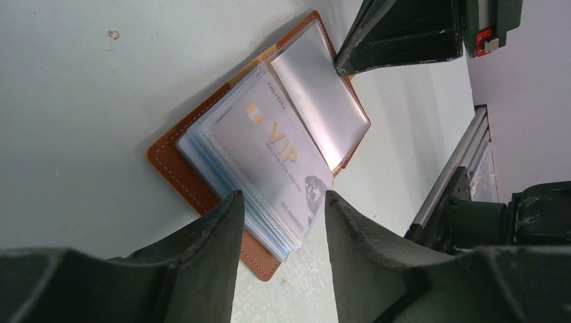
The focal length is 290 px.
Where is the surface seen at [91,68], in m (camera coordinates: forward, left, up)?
(0.115, 0.078, 0.037)

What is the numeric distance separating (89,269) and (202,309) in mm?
44

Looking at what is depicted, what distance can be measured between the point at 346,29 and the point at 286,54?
0.277 feet

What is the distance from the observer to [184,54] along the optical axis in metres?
0.142

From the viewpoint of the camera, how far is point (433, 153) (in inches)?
14.76

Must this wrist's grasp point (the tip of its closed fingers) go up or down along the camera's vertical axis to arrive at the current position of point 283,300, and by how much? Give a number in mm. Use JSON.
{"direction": "down", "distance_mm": 71}

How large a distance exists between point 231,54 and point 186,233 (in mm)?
108

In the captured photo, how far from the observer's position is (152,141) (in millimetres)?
131

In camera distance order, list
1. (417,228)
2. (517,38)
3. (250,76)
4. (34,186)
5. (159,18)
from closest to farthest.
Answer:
(34,186) < (159,18) < (250,76) < (417,228) < (517,38)

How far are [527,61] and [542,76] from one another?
3.5 centimetres

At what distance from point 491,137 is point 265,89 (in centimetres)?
61.2

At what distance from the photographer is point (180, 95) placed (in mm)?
140

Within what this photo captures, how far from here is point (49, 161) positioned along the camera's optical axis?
105mm

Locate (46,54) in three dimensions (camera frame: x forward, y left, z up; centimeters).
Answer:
(10.5, 8.8, 4.0)

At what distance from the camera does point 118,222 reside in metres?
0.121

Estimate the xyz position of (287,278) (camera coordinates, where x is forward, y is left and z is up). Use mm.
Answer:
(189, 0, -76)

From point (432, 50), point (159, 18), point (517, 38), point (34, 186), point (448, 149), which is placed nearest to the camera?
point (34, 186)

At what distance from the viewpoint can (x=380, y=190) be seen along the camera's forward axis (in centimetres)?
27.6

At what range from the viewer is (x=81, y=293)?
36mm

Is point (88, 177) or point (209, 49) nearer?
point (88, 177)

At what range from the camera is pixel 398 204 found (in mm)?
302

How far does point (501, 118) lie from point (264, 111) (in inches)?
23.51

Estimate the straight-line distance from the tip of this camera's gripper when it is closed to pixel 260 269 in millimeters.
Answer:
51

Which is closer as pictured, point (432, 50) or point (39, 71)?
point (39, 71)

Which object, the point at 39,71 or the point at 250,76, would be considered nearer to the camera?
the point at 39,71

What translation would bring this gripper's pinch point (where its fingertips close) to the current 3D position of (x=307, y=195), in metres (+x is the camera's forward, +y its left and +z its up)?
(0.029, -0.014, -0.003)

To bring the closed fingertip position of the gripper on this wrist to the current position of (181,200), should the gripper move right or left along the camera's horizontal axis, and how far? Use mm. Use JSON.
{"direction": "left", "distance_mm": 50}
